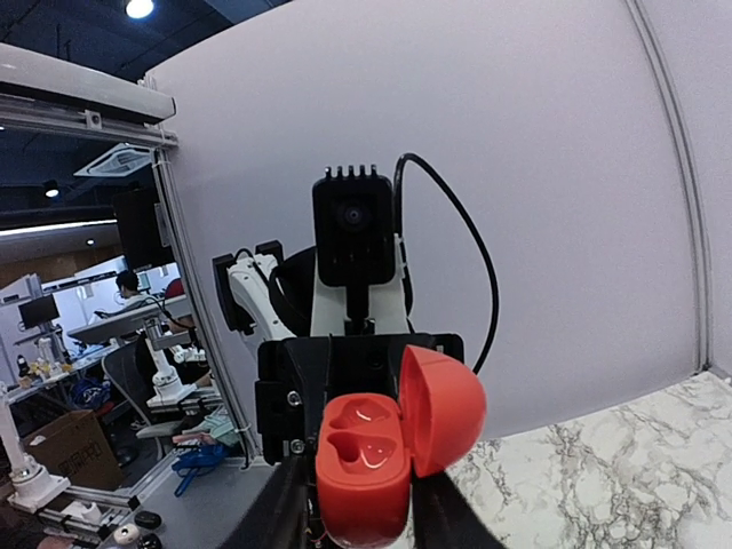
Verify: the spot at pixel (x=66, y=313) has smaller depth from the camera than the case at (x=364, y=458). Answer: no
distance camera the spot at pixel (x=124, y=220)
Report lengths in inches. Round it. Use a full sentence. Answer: From where the picture was taken, the spot at pixel (x=124, y=220) is about 33 inches away.
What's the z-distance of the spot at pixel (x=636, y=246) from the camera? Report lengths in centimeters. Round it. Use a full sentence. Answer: Measured from the camera, the spot at pixel (x=636, y=246) is 62 centimeters away.
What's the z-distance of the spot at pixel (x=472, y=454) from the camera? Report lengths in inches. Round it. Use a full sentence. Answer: Relative to the camera, the spot at pixel (x=472, y=454) sits at a depth of 25 inches.
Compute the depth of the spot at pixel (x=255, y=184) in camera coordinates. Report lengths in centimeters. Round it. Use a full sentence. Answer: The depth of the spot at pixel (x=255, y=184) is 73 centimeters.
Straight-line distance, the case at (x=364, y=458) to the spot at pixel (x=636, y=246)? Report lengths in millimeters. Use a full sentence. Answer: Measured point to point, the case at (x=364, y=458) and the spot at pixel (x=636, y=246) are 758 millimeters apart.
